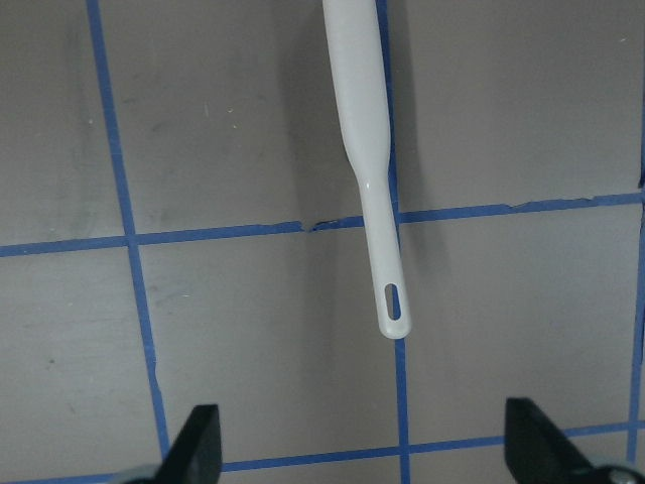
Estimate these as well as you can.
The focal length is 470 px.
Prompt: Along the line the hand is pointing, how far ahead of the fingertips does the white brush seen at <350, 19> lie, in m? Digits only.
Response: 0.203

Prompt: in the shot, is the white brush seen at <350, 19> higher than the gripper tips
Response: yes

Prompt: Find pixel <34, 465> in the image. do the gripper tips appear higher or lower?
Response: higher

